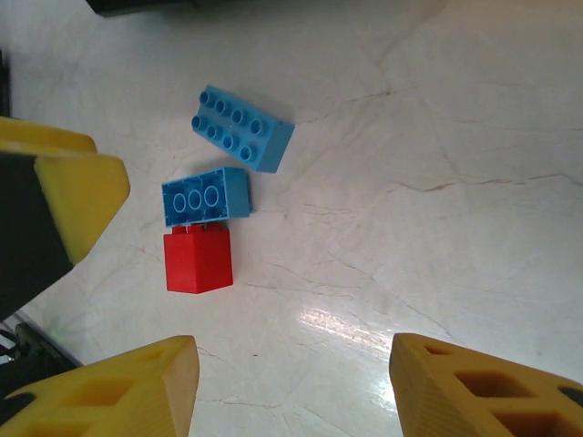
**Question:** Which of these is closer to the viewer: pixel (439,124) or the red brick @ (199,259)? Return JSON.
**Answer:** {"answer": "pixel (439,124)"}

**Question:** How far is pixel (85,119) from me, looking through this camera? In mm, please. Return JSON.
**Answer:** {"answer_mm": 363}

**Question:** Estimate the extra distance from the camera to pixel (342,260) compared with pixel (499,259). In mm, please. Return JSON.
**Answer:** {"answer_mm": 45}

